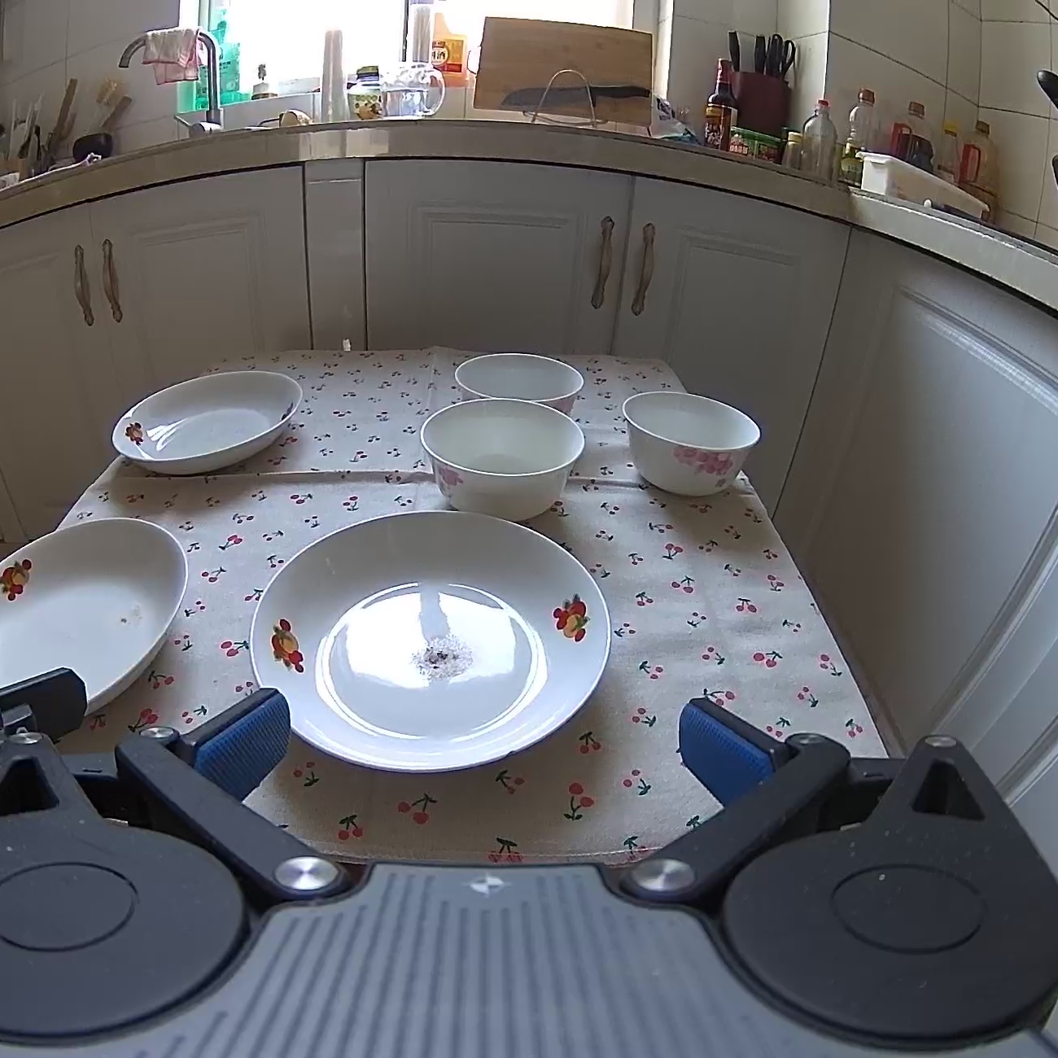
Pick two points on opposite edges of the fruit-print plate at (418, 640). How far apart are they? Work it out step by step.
Real size ≈ 17.8 cm
Edge pixels: (251, 641), (609, 641)
Apparent size = 609 - 251 = 358 px
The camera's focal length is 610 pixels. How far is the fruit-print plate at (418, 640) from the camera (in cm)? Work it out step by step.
Distance from the camera = focal length * real size / apparent size = 610 * 17.8 / 358 = 30.3 cm
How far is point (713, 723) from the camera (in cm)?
11.1
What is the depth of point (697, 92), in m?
0.965
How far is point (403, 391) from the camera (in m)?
0.604
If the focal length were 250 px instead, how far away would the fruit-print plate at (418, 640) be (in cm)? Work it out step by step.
Distance from the camera = focal length * real size / apparent size = 250 * 17.8 / 358 = 12.4 cm
